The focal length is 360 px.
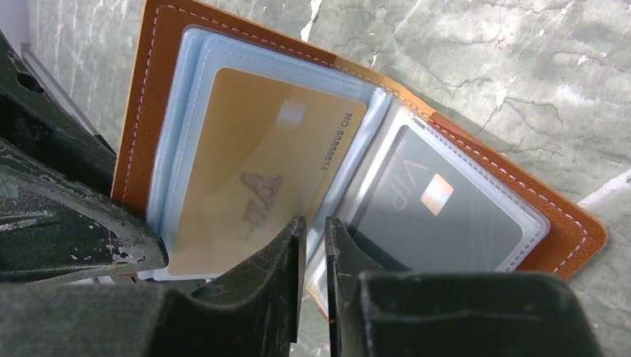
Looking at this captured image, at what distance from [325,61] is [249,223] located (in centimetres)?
6.8

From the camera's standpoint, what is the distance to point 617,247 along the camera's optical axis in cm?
8.9

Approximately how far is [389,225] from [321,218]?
0.112 ft

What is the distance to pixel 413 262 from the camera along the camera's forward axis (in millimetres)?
121

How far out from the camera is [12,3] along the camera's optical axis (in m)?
0.482

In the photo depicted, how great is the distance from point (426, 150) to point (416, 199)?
17 millimetres

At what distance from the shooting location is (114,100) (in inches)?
12.33

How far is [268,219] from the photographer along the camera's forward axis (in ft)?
0.474

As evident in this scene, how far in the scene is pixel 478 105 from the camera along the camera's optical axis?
108mm

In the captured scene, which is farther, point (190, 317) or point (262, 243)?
point (262, 243)

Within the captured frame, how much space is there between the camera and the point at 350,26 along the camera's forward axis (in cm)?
13.7

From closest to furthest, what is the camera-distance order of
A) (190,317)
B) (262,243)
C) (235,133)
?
1. (190,317)
2. (235,133)
3. (262,243)

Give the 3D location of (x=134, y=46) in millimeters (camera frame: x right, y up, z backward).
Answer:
(-134, 98, -271)

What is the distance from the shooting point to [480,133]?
0.109 metres

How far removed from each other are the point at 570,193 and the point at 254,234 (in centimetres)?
10.9

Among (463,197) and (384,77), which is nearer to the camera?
(463,197)

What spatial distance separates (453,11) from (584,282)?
3.45 inches

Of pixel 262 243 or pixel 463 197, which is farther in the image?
pixel 262 243

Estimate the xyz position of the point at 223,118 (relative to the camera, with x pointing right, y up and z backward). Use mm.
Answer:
(-29, 19, -113)

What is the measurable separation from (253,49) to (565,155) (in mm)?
92

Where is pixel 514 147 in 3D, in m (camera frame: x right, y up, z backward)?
(0.058, 0.009, -0.103)

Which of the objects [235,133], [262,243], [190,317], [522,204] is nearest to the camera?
[190,317]

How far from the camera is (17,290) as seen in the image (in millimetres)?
35
